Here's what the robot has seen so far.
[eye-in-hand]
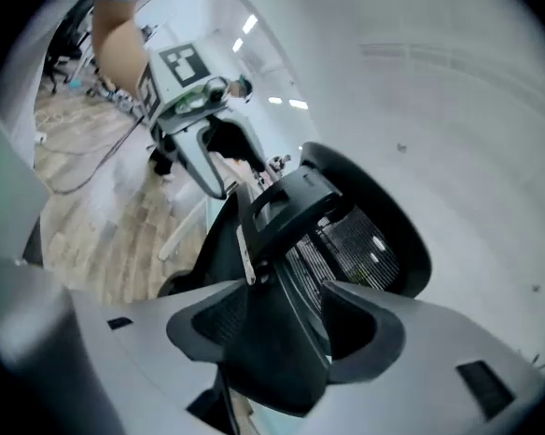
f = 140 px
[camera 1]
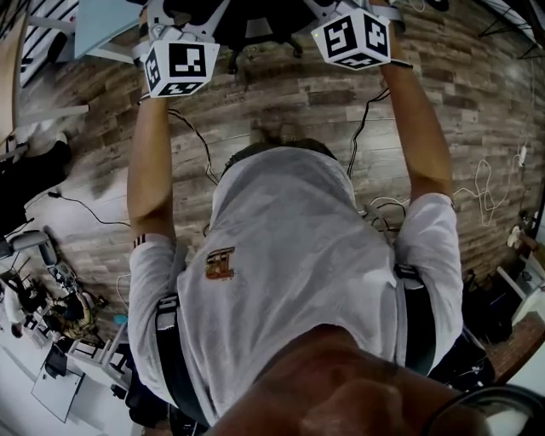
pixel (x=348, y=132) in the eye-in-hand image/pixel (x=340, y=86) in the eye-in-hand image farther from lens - Pixel (x=348, y=132) in the eye-in-hand image.
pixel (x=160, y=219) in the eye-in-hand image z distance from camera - 1.4m.
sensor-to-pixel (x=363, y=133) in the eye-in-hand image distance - 2.9m.
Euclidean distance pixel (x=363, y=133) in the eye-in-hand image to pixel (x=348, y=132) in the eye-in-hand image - 0.5m.
